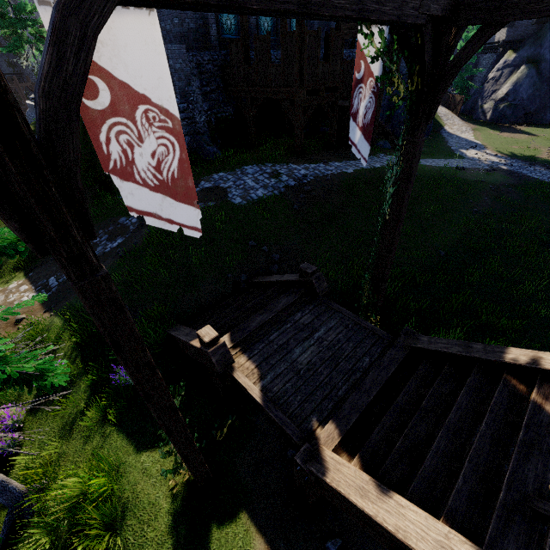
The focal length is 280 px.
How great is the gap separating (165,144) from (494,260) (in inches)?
558

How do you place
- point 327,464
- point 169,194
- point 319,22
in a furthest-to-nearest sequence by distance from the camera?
1. point 319,22
2. point 327,464
3. point 169,194

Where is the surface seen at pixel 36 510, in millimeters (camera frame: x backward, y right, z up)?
(-5105, -4427, -4380)

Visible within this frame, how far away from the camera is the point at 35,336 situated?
26.2 feet

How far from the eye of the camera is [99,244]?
11.8 meters

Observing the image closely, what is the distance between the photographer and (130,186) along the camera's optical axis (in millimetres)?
2592

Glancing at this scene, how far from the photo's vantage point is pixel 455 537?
2.63 metres

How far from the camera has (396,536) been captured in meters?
2.82

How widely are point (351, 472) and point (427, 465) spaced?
3.09 ft

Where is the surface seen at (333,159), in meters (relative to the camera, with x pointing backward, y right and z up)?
(-15.50, 3.32, 6.51)

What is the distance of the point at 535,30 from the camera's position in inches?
1303

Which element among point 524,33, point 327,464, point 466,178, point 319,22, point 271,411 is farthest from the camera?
point 524,33

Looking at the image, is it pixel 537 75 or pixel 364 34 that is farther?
pixel 537 75

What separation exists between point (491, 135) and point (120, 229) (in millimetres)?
38199

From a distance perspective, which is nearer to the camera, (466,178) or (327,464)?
(327,464)

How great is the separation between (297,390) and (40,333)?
8215mm

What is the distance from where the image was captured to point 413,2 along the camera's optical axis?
3.36 metres

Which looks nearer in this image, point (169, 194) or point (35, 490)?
point (169, 194)

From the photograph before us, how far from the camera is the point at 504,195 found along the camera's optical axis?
666 inches

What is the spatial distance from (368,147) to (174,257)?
7001 millimetres

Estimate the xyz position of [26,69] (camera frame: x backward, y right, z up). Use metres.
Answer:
(-46.25, -41.84, 34.62)

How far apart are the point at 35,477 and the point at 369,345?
705cm

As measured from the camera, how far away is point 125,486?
4.81 metres
